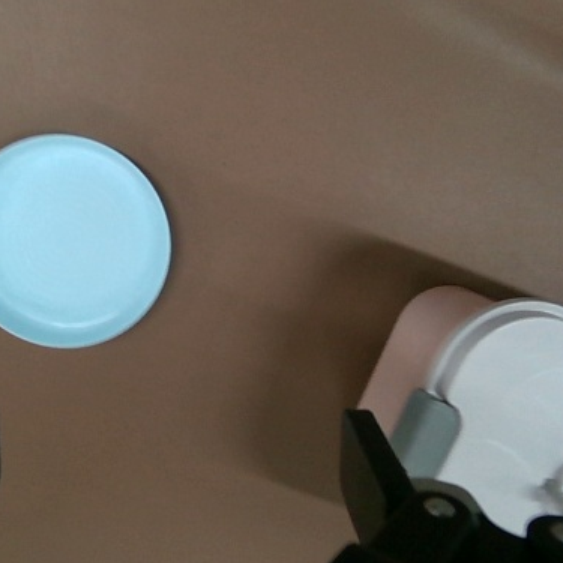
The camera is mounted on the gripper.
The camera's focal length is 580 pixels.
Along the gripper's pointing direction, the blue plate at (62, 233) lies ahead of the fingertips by 351 millimetres.
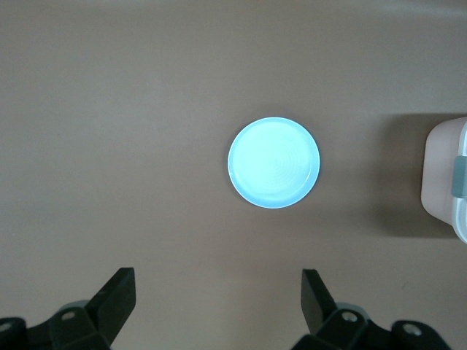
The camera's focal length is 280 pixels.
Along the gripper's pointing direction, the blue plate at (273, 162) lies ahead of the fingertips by 430 millimetres.
